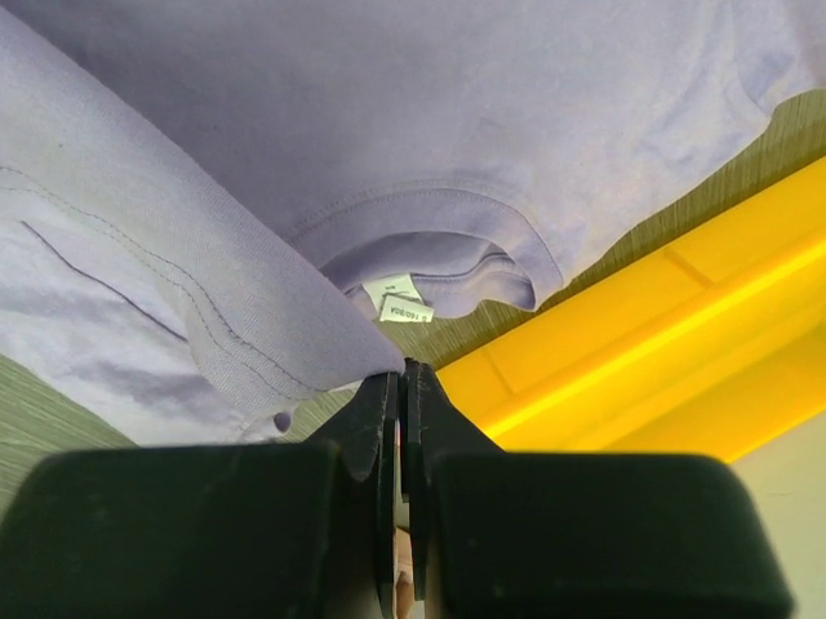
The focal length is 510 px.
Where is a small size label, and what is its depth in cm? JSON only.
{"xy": [396, 310], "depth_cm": 24.5}
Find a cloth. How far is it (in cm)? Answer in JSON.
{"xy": [471, 147], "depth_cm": 22.2}
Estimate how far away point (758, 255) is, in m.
0.268
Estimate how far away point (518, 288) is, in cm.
28.0
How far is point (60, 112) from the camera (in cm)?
12.3
